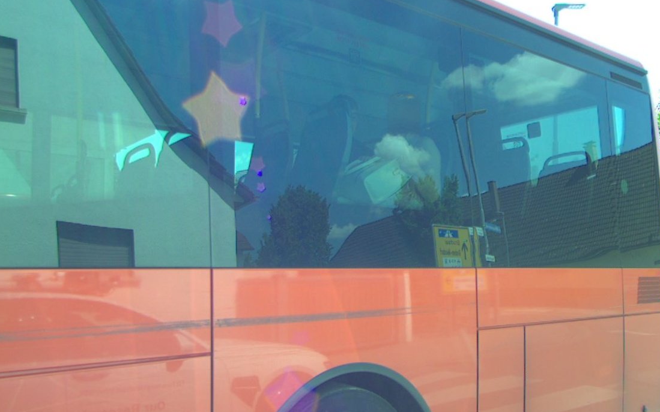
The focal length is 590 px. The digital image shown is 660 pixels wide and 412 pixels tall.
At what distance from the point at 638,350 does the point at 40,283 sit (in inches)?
155

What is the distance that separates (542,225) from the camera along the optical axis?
134 inches

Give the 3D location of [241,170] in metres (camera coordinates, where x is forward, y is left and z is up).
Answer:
(2.34, 0.35, 0.14)

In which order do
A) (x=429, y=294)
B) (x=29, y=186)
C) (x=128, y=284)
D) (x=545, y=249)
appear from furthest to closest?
1. (x=545, y=249)
2. (x=429, y=294)
3. (x=128, y=284)
4. (x=29, y=186)

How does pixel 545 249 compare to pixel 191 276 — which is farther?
pixel 545 249

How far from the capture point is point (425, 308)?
9.19 feet

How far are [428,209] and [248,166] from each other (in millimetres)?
960

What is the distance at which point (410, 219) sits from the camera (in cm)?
271

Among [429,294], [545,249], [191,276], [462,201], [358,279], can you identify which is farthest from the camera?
[545,249]

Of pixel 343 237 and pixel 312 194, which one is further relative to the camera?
pixel 312 194

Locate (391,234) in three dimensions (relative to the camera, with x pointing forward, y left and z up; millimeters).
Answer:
(2681, -269, -127)

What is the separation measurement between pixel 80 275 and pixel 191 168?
28.1 inches

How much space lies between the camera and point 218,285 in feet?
6.99

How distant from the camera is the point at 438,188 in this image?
3068 millimetres

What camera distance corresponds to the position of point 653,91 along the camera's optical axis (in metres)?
4.90

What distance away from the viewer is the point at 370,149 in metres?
3.32

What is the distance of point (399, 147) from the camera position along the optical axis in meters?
3.41

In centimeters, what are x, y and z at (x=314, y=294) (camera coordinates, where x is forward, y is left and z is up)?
(239, 7, -35)

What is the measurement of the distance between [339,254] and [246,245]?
17.9 inches

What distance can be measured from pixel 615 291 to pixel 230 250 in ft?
9.58

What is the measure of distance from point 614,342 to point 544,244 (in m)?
0.99

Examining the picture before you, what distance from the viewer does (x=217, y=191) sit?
225 cm
